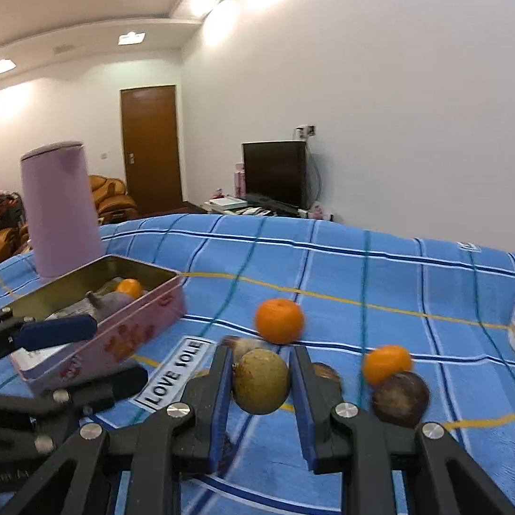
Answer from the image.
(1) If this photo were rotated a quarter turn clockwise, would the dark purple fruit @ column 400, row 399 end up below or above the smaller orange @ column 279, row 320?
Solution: below
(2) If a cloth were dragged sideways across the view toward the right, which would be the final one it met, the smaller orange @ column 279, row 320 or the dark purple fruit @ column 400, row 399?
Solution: the dark purple fruit
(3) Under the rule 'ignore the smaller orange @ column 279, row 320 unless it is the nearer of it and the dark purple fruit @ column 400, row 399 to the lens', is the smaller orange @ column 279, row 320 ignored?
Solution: yes
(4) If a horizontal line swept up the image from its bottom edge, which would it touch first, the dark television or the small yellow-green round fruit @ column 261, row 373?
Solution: the small yellow-green round fruit
